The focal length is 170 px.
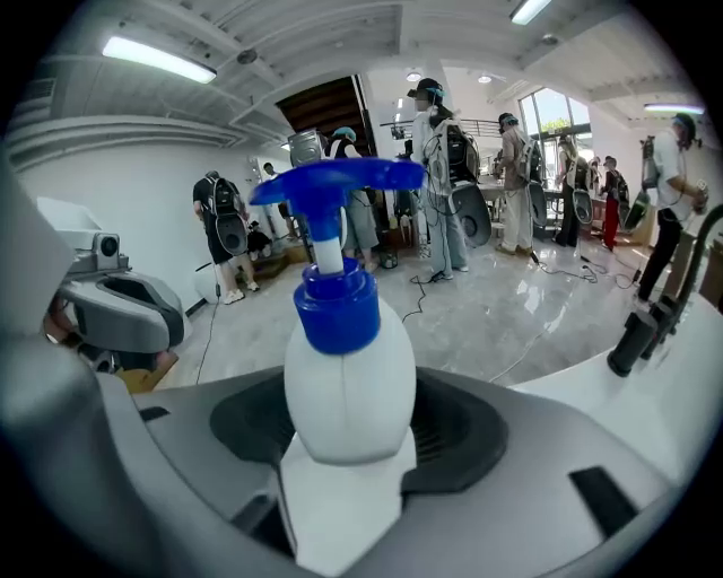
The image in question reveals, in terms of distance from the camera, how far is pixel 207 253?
6.896 feet

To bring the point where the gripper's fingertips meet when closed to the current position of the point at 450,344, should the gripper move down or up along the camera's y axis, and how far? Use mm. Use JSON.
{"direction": "down", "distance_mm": 295}

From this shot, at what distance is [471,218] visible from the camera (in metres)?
1.092

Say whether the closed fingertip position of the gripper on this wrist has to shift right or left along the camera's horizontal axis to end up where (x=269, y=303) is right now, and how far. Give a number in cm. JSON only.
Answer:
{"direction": "left", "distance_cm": 93.7}

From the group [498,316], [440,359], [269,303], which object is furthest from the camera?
[269,303]

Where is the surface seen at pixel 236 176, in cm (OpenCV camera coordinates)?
(-239.0, -215.1, 263.1)

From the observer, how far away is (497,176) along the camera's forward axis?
1.521 meters

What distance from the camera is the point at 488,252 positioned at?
1818 mm

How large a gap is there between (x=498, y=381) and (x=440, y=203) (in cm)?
119.4

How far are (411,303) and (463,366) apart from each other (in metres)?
0.621

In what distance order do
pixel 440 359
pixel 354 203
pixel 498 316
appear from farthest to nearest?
pixel 354 203, pixel 498 316, pixel 440 359

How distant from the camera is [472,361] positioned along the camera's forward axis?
2.459 ft

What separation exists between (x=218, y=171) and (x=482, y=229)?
3971mm

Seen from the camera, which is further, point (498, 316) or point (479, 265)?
point (479, 265)

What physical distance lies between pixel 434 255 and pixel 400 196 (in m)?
1.470

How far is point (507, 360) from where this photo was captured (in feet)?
2.246

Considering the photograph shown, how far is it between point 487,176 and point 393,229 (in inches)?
58.71

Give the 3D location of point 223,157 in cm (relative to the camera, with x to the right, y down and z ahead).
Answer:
(-251.7, -239.8, 224.8)

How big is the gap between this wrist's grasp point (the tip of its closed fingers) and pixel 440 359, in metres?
0.913

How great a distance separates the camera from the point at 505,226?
1.610 m

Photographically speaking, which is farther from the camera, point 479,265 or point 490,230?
point 479,265

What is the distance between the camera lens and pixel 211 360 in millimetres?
1046

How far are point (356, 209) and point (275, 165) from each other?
11.989ft

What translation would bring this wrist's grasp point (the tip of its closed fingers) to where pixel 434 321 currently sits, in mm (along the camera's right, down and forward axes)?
(526, 193, 965)

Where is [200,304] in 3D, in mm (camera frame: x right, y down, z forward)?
(-2276, 286, 1956)

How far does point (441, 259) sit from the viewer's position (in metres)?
1.375

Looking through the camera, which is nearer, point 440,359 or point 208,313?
point 440,359
